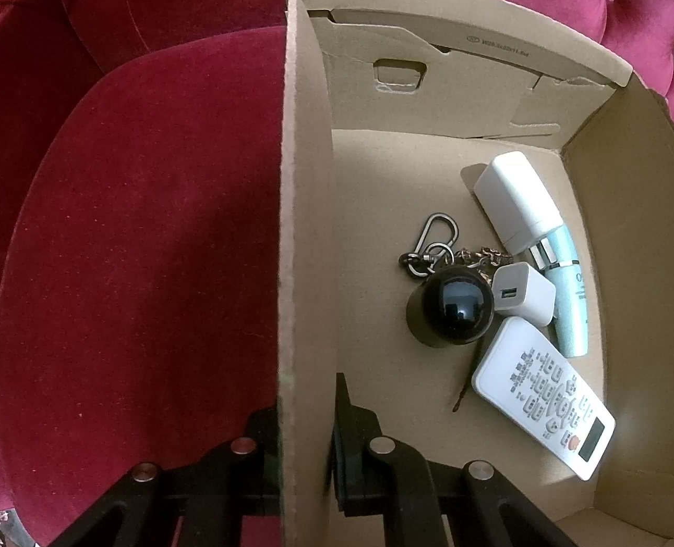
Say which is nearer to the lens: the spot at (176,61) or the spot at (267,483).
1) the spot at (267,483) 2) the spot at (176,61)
1
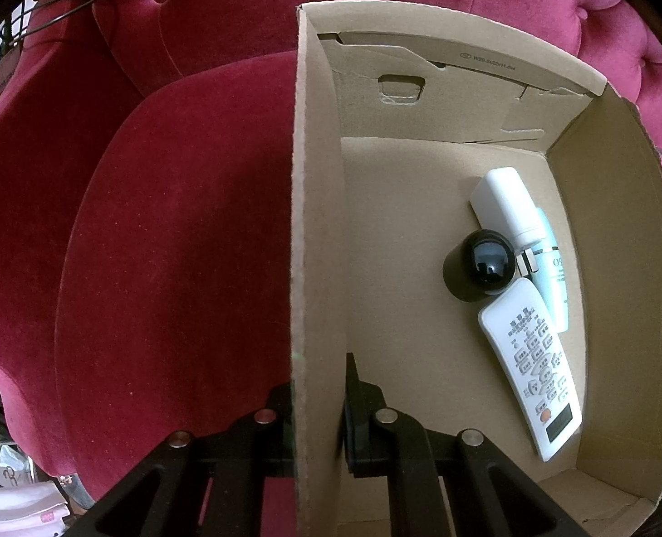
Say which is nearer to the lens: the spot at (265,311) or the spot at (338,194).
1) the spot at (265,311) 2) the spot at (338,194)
2
